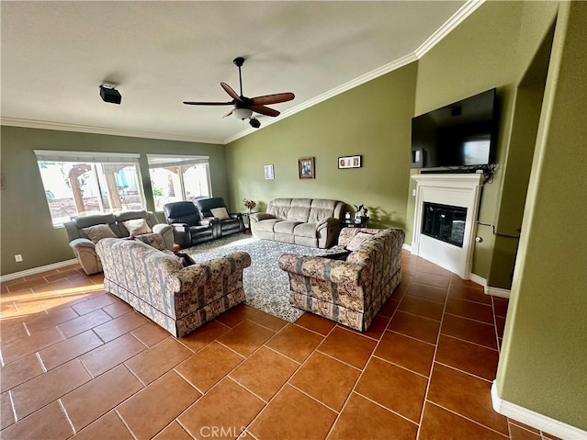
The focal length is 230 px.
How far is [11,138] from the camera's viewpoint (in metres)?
3.82

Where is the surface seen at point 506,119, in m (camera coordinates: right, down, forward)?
(2.28, -1.08, 2.45)

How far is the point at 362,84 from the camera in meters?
4.32

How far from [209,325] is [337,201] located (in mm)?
3571

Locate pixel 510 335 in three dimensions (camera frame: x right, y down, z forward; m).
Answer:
(1.25, 0.66, 1.32)

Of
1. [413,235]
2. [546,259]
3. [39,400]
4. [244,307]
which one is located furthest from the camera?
[413,235]

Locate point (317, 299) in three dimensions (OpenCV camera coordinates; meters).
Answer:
(0.24, 0.81, 2.34)

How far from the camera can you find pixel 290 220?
214 inches

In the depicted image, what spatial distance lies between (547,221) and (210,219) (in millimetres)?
5544

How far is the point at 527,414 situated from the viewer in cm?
132

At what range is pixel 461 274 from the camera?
3.13 m

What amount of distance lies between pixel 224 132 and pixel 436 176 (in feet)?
17.8

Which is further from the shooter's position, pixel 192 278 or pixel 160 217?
pixel 160 217

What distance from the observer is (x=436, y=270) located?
11.1 ft

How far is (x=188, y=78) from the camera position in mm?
3271

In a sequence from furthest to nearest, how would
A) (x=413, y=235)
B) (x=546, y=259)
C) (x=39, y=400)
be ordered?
(x=413, y=235), (x=39, y=400), (x=546, y=259)

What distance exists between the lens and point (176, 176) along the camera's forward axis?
21.1 ft

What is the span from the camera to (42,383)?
1750mm

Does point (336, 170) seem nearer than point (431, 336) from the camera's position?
No

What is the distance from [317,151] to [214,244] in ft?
10.5

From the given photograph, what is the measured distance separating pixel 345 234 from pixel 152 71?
3.38 m

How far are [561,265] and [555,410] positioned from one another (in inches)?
32.8

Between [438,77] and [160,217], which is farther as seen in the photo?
[160,217]
